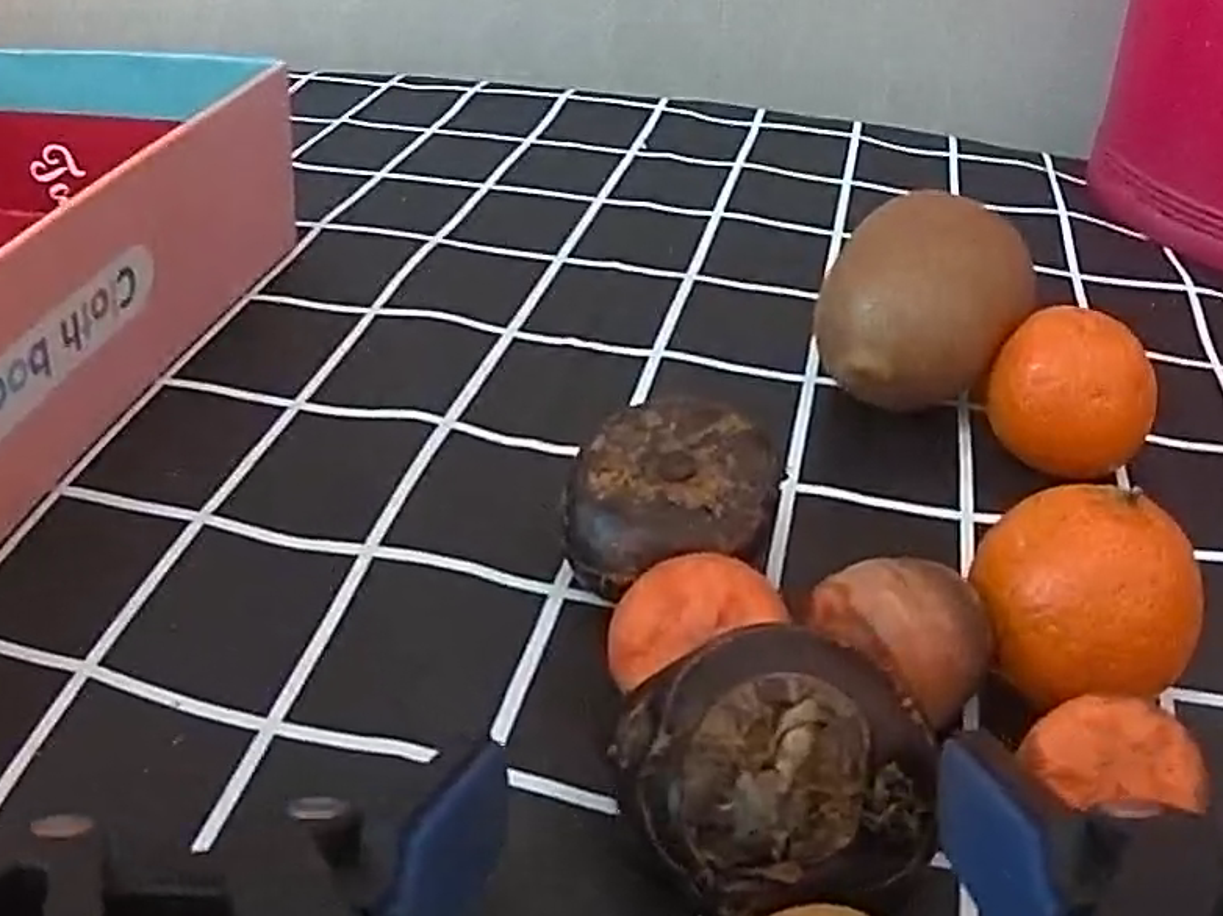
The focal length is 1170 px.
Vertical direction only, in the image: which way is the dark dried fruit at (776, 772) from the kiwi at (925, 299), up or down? down
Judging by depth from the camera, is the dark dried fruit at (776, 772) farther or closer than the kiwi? closer
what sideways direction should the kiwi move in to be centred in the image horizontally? left
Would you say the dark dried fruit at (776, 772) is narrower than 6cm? yes
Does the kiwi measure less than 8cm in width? yes
